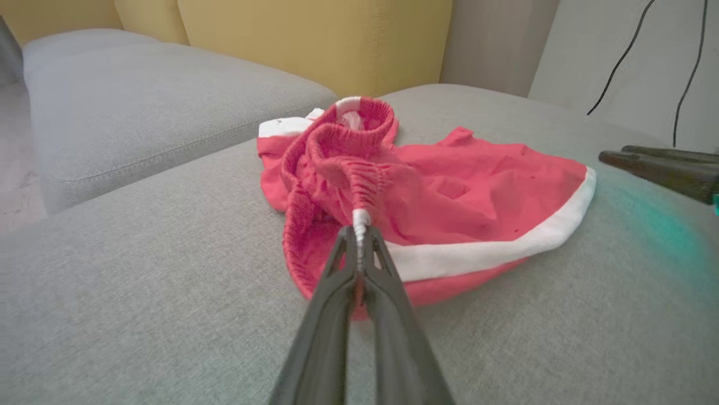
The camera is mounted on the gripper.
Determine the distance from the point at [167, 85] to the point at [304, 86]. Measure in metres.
0.272 m
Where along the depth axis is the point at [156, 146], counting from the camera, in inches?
16.0 in
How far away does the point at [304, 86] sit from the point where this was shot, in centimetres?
60.8 cm
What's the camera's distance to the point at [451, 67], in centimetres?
77.4 cm
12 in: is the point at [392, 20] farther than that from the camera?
yes
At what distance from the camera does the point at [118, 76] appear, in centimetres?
59.7 cm
